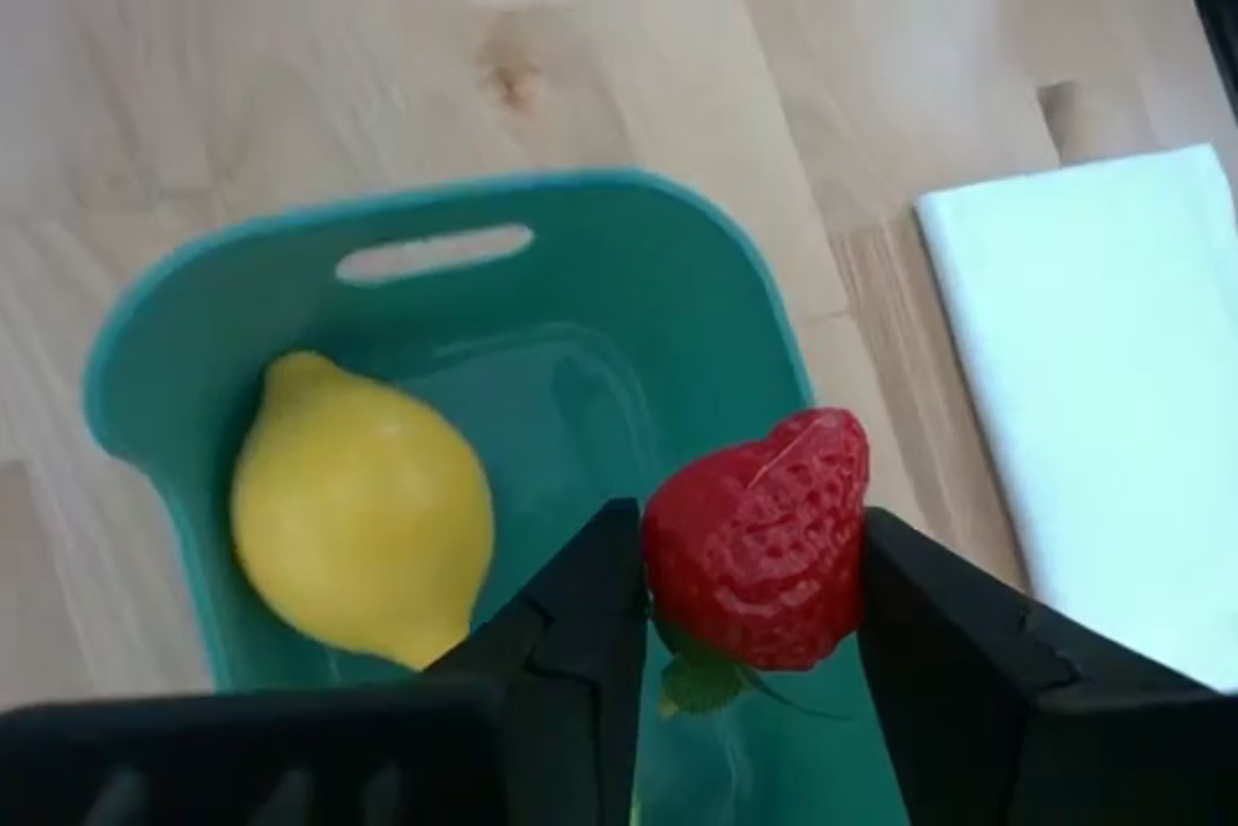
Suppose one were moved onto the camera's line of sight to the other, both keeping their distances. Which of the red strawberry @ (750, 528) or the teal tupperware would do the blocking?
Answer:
The red strawberry.
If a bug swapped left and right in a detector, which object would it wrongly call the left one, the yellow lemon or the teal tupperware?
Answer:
The teal tupperware.
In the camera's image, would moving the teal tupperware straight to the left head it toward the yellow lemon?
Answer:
Yes.
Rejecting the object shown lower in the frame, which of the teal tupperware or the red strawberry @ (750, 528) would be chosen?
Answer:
The teal tupperware.
